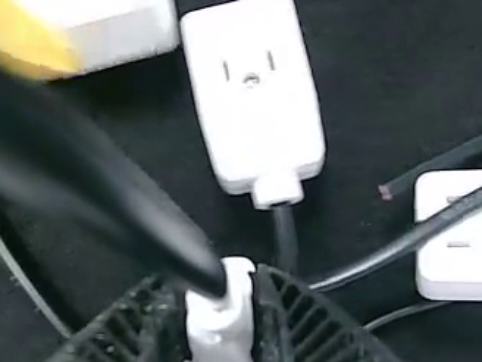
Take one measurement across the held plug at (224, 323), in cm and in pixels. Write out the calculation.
Actual size ≈ 1.3 cm
Opposite edges: (185, 326), (253, 322)
Size in pixels = sqrt((253 - 185)^2 + (326 - 322)^2) = 68 px
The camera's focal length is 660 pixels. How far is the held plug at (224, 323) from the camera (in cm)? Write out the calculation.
Distance from the camera = focal length * actual size / size in pixels = 660 * 1.3 / 68 = 12.6 cm
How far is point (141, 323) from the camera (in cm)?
11.5
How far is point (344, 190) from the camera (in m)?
0.18
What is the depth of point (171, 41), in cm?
18.2
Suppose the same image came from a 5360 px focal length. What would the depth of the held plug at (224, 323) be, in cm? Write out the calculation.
Distance from the camera = focal length * actual size / size in pixels = 5360 * 1.3 / 68 = 102.5 cm
